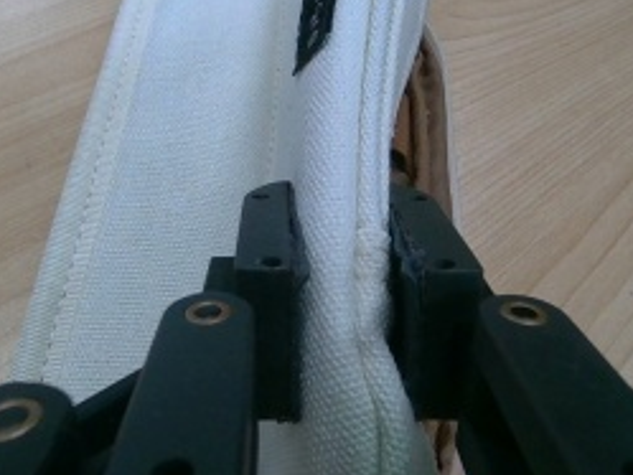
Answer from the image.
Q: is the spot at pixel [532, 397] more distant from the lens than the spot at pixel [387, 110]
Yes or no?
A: No
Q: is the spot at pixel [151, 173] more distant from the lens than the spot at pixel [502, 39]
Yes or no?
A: No
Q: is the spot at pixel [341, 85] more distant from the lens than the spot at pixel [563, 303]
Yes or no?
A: No
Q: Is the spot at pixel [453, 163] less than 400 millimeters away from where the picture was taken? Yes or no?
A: Yes
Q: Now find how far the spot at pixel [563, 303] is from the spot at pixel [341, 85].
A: It comes to 124 millimeters.
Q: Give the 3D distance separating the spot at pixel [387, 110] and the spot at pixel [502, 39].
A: I get 162 millimeters.
